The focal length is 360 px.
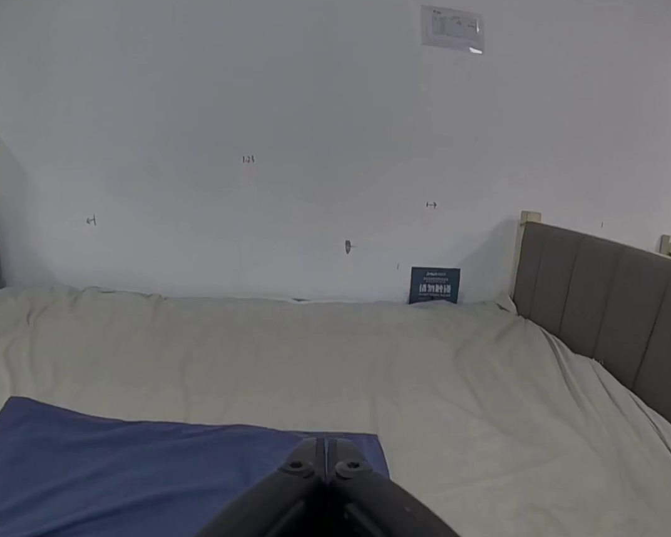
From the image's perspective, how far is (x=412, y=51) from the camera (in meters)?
1.036

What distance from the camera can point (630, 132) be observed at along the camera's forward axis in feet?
3.489

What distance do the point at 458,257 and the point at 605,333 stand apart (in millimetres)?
618

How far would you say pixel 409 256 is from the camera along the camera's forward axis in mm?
1190

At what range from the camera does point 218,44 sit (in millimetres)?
1025

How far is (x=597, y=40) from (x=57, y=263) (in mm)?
2385

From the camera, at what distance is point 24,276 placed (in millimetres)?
1201

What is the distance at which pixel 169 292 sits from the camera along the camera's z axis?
1.212 meters

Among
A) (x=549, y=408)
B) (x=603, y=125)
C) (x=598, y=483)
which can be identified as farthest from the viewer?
(x=603, y=125)

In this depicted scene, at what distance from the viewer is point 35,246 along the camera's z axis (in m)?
1.174

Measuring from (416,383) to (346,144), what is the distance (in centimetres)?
78.4

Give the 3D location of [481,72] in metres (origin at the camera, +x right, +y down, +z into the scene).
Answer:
(0.498, -0.680, 1.045)

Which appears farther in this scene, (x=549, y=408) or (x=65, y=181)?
(x=65, y=181)

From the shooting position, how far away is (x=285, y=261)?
3.909 feet

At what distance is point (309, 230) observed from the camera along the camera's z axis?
1.170 m

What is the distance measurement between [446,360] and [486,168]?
0.721m

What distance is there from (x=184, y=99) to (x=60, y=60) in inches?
26.15

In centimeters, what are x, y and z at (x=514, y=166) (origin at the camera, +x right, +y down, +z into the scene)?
(62.7, -36.2, 111.9)

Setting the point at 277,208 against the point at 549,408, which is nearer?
the point at 549,408

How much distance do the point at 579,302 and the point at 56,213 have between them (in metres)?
1.797

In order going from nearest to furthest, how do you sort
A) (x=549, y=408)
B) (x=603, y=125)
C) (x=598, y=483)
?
1. (x=598, y=483)
2. (x=549, y=408)
3. (x=603, y=125)

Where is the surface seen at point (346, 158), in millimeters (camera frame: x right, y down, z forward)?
(36, -359, 1120)

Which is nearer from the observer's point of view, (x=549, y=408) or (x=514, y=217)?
(x=549, y=408)
